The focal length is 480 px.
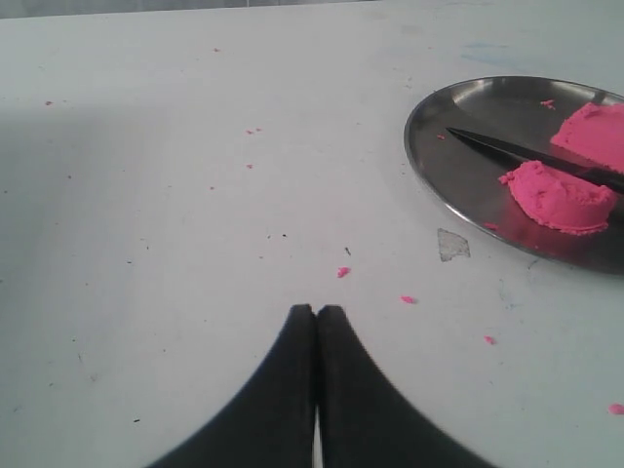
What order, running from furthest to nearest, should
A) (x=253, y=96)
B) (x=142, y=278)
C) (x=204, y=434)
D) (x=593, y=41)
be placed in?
(x=593, y=41) > (x=253, y=96) > (x=142, y=278) > (x=204, y=434)

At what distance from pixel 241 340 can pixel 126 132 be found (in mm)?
237

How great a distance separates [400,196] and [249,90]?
0.679 feet

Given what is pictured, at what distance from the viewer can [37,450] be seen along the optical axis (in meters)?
0.222

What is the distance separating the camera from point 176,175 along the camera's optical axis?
14.64 inches

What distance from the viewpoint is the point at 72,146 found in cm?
39.6

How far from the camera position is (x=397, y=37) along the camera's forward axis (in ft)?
1.963

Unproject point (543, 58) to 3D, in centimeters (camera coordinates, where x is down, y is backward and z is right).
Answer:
(-17.8, -56.0, 26.9)

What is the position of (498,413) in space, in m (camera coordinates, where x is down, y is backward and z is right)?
(0.101, -0.242, 0.094)

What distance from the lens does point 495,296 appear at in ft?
0.974

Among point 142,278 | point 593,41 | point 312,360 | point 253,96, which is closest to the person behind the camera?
point 312,360

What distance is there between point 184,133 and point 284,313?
0.209m

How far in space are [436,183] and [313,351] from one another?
0.301 metres

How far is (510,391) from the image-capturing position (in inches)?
9.89

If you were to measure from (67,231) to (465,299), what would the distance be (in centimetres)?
26.2

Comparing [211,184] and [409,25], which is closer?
[211,184]

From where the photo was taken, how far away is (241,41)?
1.883 ft

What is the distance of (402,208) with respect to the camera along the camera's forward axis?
35.3 centimetres

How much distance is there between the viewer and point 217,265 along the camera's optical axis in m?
0.306

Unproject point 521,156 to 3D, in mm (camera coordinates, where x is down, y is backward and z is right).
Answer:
(-45, -390, 170)

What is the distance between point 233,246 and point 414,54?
0.361 meters

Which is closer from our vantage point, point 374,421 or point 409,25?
point 374,421

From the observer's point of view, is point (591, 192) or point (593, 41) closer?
point (591, 192)
